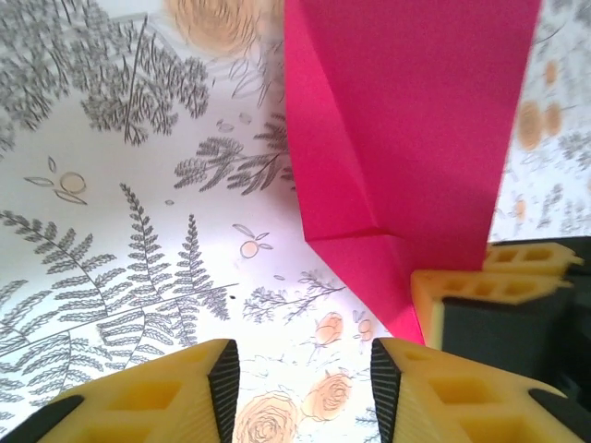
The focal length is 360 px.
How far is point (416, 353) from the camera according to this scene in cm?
7.9

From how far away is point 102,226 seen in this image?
13.2 centimetres

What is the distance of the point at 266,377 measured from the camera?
174 millimetres

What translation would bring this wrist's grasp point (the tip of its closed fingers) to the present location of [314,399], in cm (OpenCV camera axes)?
(0.7, 6.0, 9.7)

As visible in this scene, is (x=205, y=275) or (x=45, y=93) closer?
(x=45, y=93)

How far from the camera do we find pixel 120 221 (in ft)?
0.443

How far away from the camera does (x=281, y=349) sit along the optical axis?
177mm

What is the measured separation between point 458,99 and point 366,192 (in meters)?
0.054

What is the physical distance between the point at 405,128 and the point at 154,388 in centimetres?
11.8

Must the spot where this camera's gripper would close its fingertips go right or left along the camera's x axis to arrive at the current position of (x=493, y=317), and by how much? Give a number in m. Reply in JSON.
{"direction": "right", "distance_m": 0.061}

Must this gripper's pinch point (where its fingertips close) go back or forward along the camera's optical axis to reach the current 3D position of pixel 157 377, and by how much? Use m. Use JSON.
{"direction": "back", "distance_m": 0.023}

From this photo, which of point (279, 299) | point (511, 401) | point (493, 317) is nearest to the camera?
point (511, 401)

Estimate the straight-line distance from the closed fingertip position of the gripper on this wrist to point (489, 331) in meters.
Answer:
0.067

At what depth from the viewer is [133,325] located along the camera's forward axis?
14.0cm

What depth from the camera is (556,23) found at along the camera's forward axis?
0.298 metres

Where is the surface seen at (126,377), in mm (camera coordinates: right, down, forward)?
(-34, 31, 70)

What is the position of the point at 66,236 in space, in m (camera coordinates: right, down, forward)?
(-0.082, 0.005, 0.126)

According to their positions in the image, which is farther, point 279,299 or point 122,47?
point 279,299

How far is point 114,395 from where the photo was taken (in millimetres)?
64

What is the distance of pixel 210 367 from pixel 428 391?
0.140 ft

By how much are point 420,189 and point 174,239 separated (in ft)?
0.331

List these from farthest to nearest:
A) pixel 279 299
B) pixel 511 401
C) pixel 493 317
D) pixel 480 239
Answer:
pixel 279 299 > pixel 480 239 > pixel 493 317 > pixel 511 401

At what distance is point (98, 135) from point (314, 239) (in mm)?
89

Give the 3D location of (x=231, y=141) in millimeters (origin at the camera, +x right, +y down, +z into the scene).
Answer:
(-29, -35, 156)

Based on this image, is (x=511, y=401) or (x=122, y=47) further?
(x=122, y=47)

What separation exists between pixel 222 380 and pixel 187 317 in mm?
79

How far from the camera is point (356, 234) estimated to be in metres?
0.157
